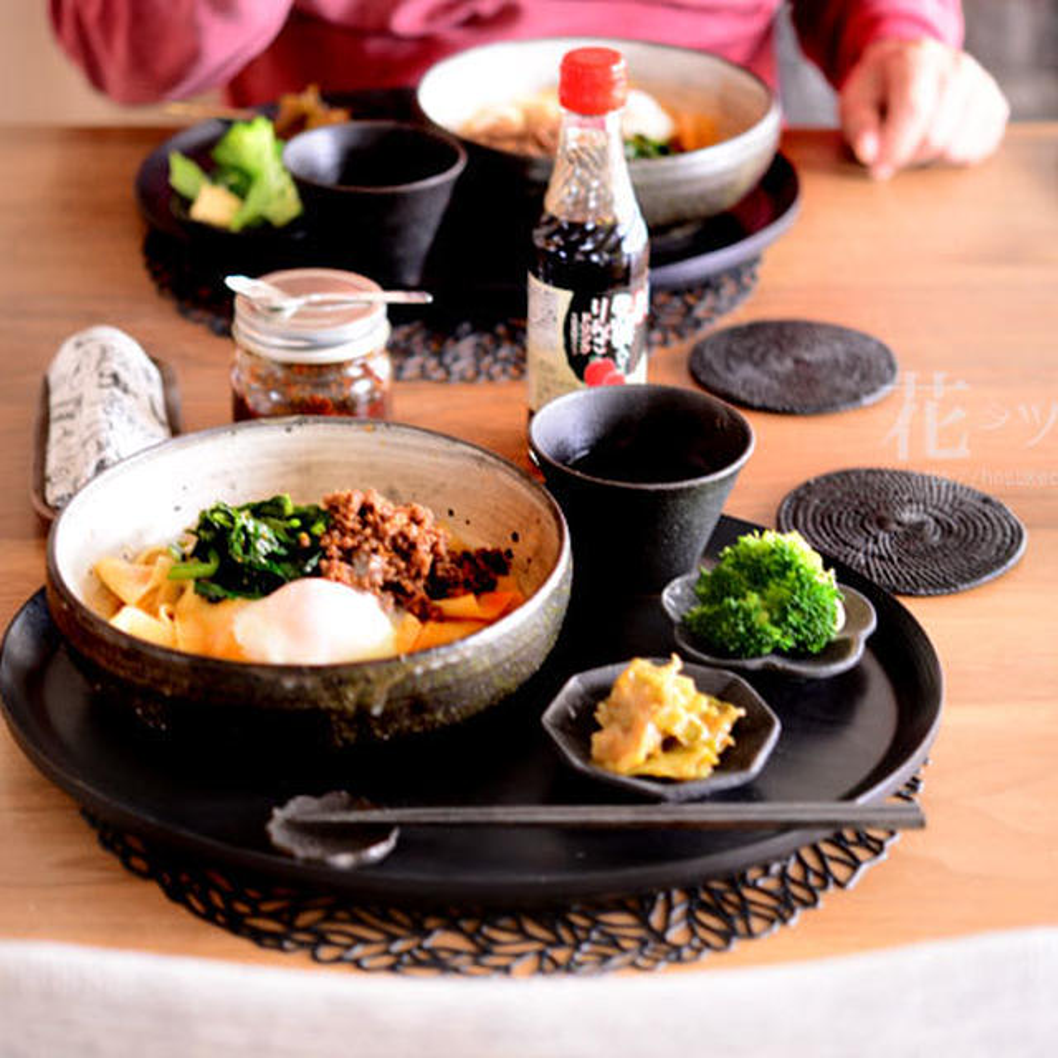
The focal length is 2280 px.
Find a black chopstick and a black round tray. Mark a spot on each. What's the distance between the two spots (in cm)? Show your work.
Black chopstick: at (632, 817), depth ~ 83.8 cm
Black round tray: at (468, 223), depth ~ 134.5 cm
Gap across the image ~ 29.6 cm
Depth gap = 134.5 - 83.8 = 50.7 cm
Total distance = sqrt(gap across the image**2 + depth gap**2) = sqrt(29.6**2 + 50.7**2) = 58.7 cm
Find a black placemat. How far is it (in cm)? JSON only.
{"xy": [514, 928], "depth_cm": 83.9}
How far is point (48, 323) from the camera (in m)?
1.298
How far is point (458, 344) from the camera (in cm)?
126.5
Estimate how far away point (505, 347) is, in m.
1.266
